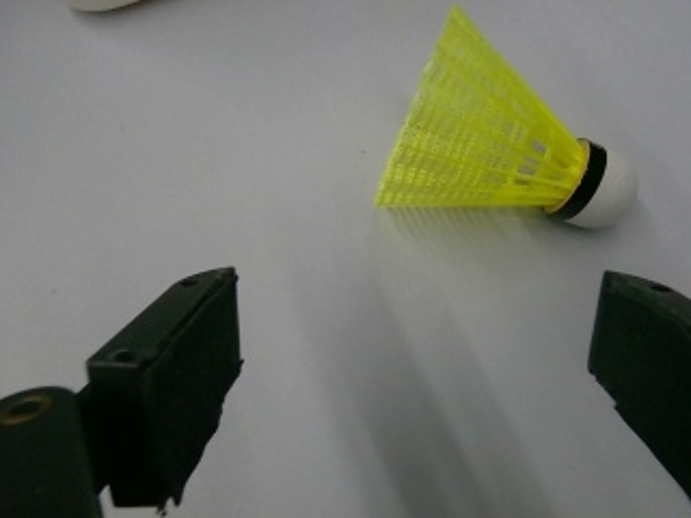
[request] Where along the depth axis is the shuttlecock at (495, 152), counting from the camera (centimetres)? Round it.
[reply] ~14 centimetres
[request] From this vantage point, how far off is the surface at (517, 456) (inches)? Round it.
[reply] ~5 inches
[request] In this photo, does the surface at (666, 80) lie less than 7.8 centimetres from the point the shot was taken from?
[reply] no
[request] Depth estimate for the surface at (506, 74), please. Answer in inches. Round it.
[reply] ~5 inches
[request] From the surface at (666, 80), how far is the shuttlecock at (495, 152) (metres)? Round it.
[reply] ~0.10 metres
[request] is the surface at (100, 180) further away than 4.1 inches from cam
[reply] yes
